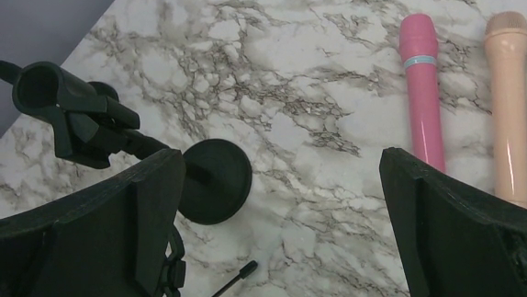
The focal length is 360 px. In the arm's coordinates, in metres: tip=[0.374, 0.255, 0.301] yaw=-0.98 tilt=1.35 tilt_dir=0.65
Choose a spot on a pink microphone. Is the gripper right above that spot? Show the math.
Pink microphone: at (419, 45)
Going straight down, the gripper lands at: (359, 240)
Gap right in the picture ~ 0.094 m
Gap up in the picture ~ 0.207 m
Picture right, in the arm's axes = (cos(yaw), sin(yaw)) = (cos(-0.98), sin(-0.98)) = (0.557, -0.830)
Picture up, in the arm's axes = (-sin(yaw), cos(yaw)) = (0.830, 0.557)
Move = gap right * picture right + gap up * picture up = 0.094 * (0.557, -0.830) + 0.207 * (0.830, 0.557) = (0.224, 0.037) m
Target = tip + move = (0.374, 0.255) + (0.224, 0.037) = (0.598, 0.292) m
Length of the move = sqrt(0.224**2 + 0.037**2) = 0.227 m
Lined up (within 0.02 m)? 0.227 >= 0.02, so no
